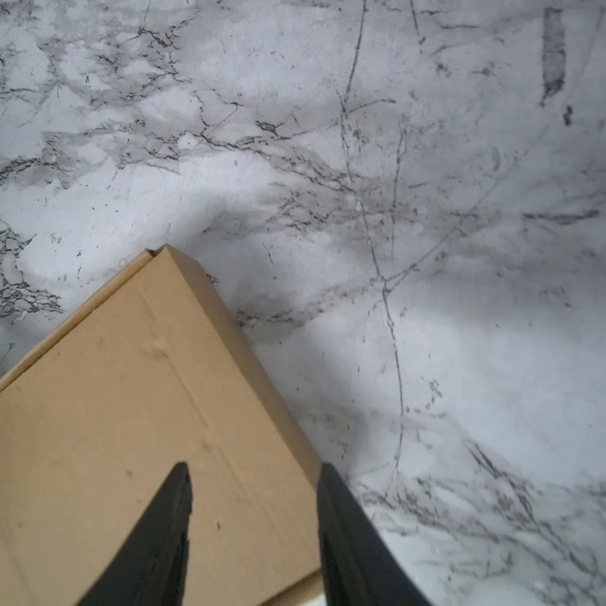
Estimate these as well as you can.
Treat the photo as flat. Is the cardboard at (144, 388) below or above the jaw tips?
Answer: above
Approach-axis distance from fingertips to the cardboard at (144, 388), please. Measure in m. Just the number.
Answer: 0.064
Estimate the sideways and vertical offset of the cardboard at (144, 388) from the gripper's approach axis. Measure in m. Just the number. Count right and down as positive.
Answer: -0.056, 0.023
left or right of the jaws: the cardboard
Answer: left
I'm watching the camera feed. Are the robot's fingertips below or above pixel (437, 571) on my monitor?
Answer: above
